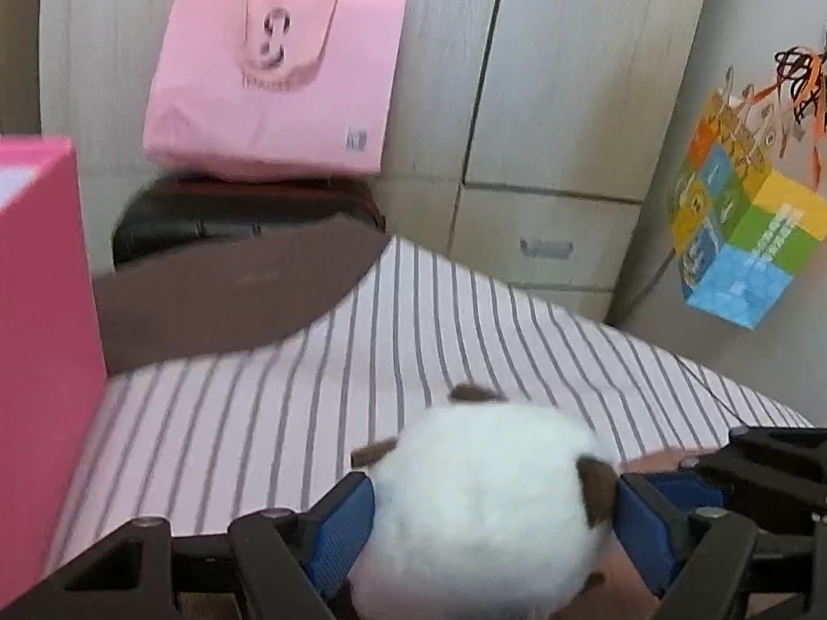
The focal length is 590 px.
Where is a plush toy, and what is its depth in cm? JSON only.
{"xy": [496, 495], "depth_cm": 13.6}
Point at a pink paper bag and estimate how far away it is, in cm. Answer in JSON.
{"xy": [274, 81], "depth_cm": 64.0}
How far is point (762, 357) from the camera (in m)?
0.710
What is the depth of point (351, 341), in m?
0.312
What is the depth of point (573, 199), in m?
0.996
